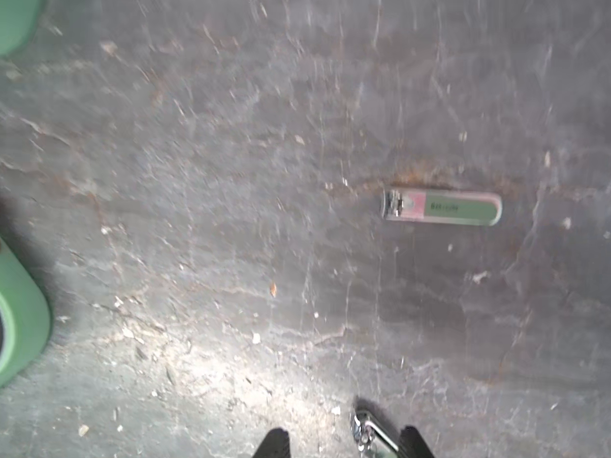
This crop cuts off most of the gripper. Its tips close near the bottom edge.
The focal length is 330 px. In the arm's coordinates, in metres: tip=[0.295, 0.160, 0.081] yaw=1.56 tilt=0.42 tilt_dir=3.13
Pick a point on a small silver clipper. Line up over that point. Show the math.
Small silver clipper: at (374, 443)
Spot straight below the gripper: (347, 368)
Gap right in the image ≈ 0.013 m
Gap up in the image ≈ -0.038 m
Image right, in the arm's axes = (cos(yaw), sin(yaw)) = (cos(1.56), sin(1.56)) = (0.011, 1.000)
Image up, in the arm's axes = (-sin(yaw), cos(yaw)) = (-1.000, 0.011)
Move = gap right * image right + gap up * image up = 0.013 * (0.011, 1.000) + (-0.038) * (-1.000, 0.011) = (0.038, 0.013) m
New position = tip + move = (0.295, 0.160) + (0.038, 0.013) = (0.333, 0.173) m
Length of the move = sqrt(0.038^2 + 0.013^2) = 0.040 m
Lined up to begin with (within 0.02 m)? 0.040 >= 0.02, so no
